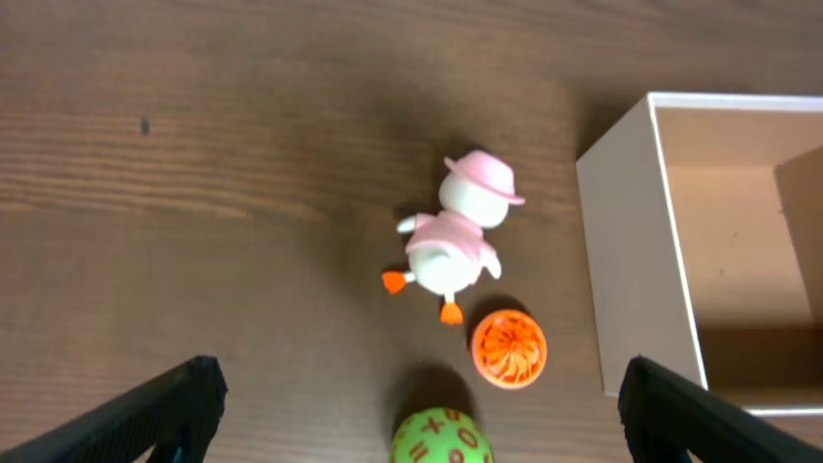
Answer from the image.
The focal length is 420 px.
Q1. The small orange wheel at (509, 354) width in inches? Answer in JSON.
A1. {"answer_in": 2.0}

